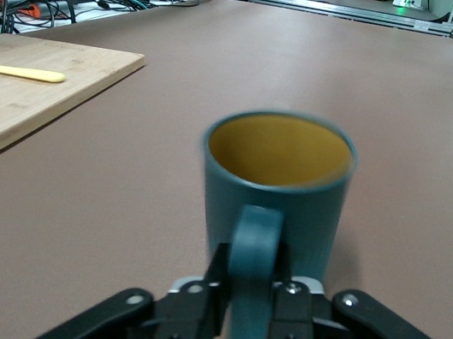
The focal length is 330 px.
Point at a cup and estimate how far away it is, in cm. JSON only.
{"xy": [280, 168], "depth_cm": 21.0}
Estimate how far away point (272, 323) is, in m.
0.092
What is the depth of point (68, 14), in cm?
74.0
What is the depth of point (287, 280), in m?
0.125
